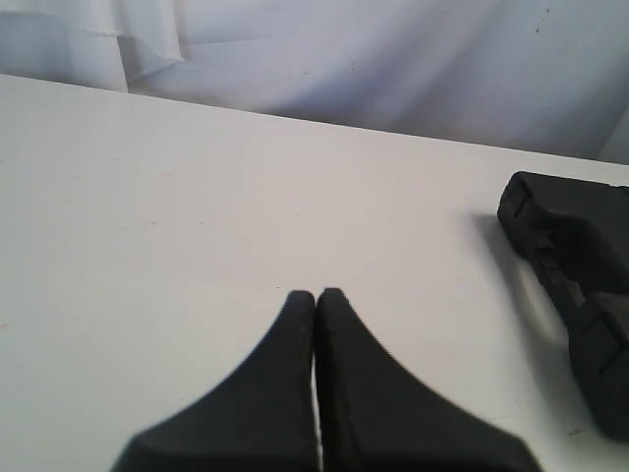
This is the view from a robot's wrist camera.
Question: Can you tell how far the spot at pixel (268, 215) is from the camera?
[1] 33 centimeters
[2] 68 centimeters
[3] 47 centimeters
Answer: 3

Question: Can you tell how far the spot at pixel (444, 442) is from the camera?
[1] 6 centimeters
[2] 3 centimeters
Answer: 1

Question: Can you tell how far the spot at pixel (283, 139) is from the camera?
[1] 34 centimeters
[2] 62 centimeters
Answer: 2

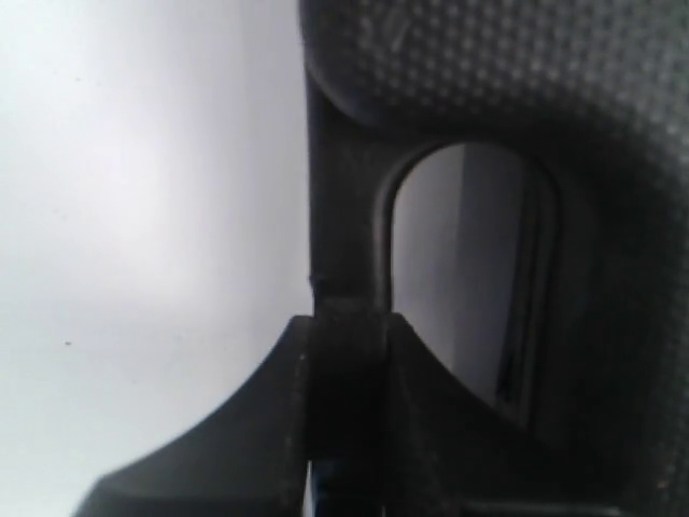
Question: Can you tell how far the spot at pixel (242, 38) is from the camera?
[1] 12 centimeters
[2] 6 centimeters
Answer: 1

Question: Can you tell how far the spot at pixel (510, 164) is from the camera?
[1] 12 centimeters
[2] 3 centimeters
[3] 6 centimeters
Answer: 1

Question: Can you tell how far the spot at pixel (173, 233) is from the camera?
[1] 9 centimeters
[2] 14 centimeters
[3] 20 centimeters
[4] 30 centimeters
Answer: 2

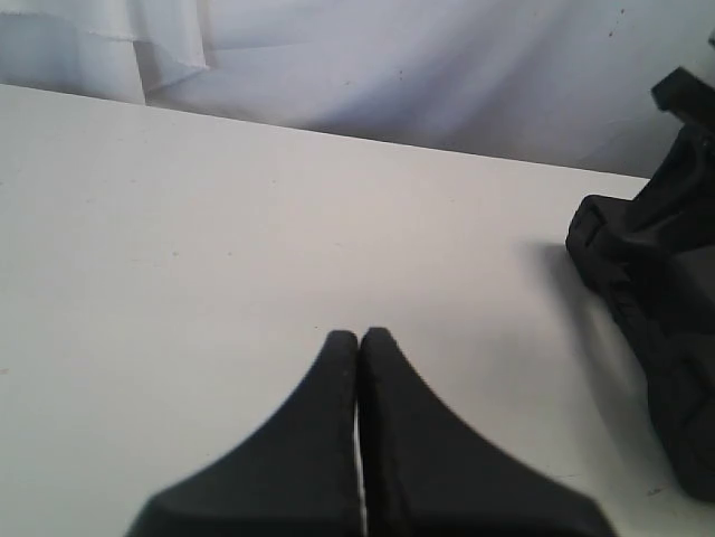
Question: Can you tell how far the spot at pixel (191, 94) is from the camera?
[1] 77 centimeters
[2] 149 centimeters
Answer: 1

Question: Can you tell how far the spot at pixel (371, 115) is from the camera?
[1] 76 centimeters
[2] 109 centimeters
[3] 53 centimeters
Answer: 1

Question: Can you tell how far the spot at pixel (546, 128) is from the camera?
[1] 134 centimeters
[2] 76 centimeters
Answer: 2

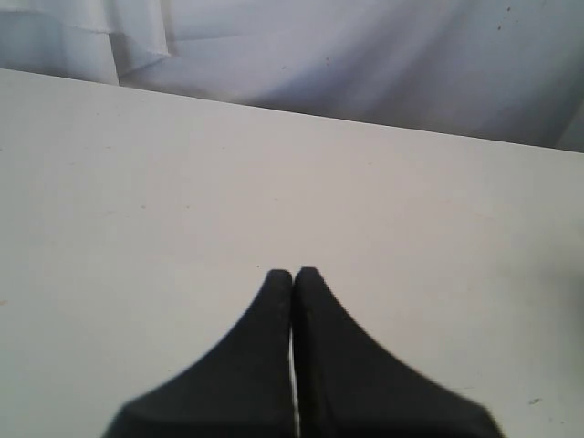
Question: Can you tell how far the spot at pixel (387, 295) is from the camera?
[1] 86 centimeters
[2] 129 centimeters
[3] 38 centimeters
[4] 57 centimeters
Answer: 3

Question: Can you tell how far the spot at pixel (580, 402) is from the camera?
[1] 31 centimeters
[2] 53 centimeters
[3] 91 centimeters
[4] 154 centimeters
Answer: 1

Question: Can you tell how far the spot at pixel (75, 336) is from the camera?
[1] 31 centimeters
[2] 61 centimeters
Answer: 1

